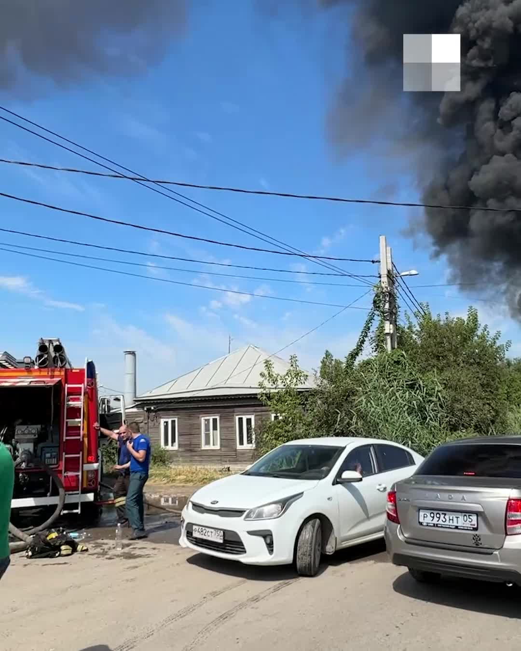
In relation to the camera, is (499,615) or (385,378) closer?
(499,615)

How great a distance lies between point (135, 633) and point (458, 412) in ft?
35.6

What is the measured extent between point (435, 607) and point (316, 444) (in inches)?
109

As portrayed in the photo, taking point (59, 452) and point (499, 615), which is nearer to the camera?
point (499, 615)

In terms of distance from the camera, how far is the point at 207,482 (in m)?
16.0

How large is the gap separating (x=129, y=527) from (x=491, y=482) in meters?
6.36

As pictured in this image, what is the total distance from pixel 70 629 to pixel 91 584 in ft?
4.62

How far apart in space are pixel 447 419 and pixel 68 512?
8656 mm

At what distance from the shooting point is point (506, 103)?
1382 cm

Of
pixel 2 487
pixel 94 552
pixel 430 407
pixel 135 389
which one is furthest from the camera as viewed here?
pixel 135 389

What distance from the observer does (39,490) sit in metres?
9.62

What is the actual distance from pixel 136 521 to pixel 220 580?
107 inches

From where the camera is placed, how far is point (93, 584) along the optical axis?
6074 mm

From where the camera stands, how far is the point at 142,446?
8.33 m

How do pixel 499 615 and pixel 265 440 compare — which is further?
pixel 265 440

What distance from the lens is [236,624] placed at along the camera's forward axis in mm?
4707

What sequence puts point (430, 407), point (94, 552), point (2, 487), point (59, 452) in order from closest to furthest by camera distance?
point (2, 487) → point (94, 552) → point (59, 452) → point (430, 407)

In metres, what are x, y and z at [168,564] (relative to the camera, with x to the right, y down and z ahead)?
(-1.07, 2.78, 6.83)

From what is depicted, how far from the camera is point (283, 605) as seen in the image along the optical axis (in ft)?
17.0

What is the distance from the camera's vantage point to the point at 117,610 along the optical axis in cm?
514

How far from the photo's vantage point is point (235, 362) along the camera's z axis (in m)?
29.7

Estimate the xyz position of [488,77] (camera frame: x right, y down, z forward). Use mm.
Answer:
(5579, -6062, 14336)

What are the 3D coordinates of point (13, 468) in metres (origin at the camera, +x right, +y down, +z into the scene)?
(-1.26, 0.73, 2.98)
